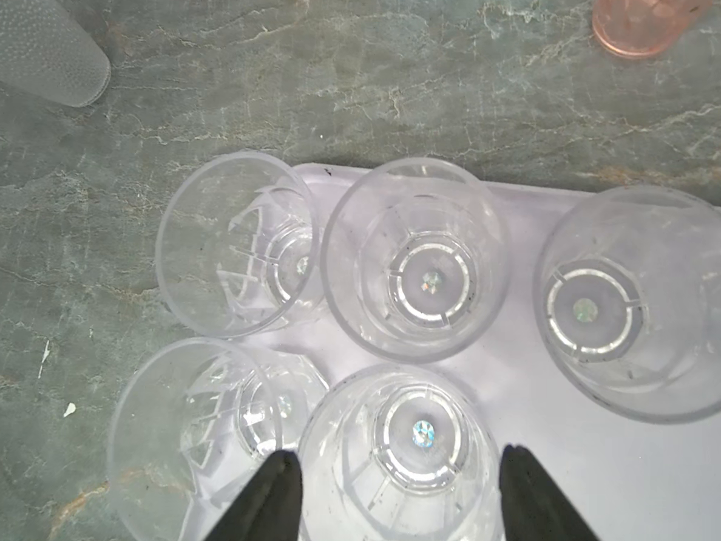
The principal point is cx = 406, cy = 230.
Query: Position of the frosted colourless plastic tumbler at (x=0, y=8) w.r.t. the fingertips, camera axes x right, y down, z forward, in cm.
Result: (-25.7, -18.8, 17.1)
